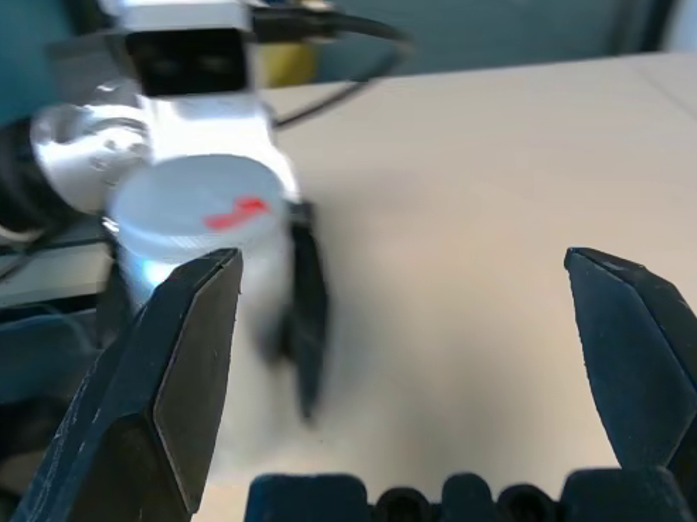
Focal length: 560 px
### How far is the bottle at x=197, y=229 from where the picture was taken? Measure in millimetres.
157 millimetres.

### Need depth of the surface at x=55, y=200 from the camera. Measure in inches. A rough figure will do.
11 inches.

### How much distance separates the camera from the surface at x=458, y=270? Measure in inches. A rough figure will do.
17 inches.

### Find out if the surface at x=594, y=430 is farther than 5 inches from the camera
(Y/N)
Y.

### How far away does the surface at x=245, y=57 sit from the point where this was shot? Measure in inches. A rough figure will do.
7 inches.

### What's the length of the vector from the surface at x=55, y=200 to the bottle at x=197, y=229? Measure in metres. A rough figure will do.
0.16 metres.

